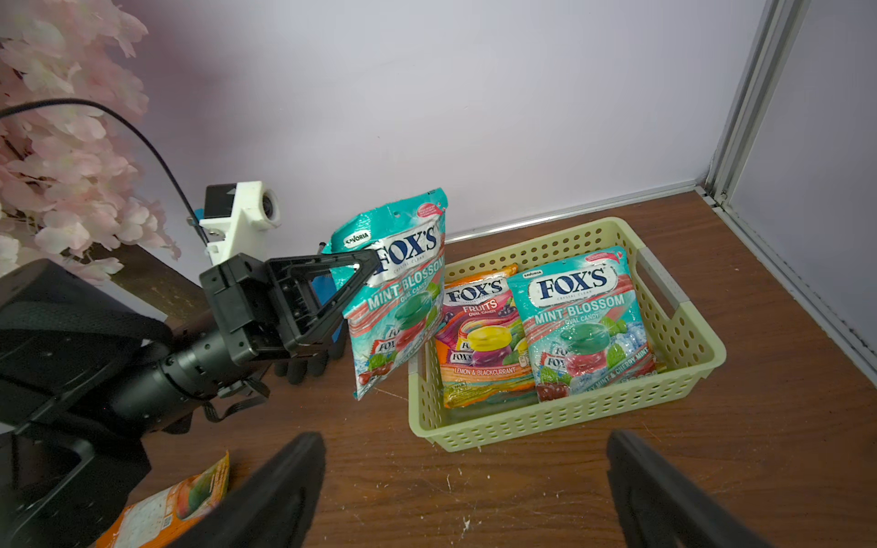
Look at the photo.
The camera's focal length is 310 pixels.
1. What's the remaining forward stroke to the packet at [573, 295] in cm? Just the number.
25.1
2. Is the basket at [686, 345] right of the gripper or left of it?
right
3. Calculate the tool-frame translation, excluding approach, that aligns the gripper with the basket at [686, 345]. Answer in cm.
23.9 right; 11.2 down
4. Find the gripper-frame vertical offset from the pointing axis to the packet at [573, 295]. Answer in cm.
9.1 down
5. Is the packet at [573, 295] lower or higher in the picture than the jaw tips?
higher
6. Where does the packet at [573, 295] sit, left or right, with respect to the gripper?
right
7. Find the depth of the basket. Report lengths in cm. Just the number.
31.5
